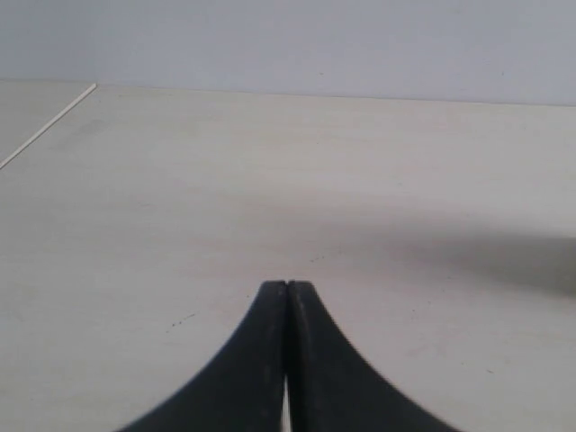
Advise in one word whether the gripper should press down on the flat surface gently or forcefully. Gently
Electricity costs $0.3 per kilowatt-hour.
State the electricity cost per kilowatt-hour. $0.3 per kilowatt-hour
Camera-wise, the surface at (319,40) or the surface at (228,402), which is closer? Pretty sure it's the surface at (228,402).
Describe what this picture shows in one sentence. A mostly bare, pale flat surface stretches towards a plain light background, with a dark pointed shape at the bottom centre and a shadow on the right.
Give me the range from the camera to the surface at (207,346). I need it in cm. That's 31.0 cm.
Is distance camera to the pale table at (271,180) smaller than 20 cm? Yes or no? No
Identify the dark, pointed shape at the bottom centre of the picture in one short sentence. It appears to be the gripper's own fingers or jaws.
